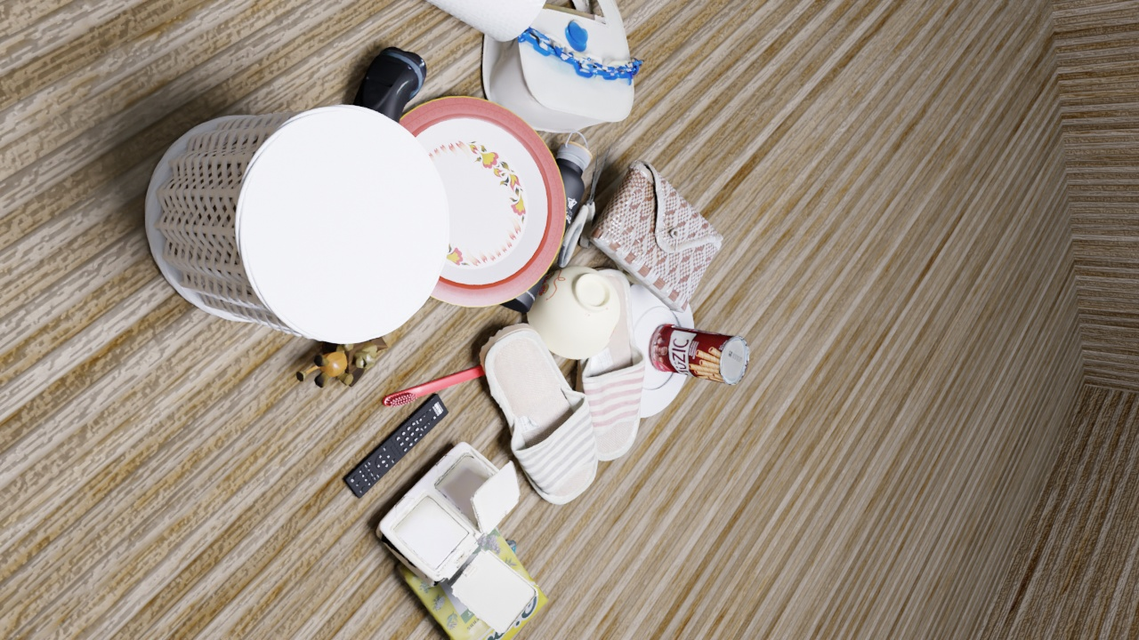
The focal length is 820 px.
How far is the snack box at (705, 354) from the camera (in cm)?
115.1
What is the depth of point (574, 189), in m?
0.948
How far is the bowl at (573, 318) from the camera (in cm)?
99.2
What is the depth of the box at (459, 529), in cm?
87.8
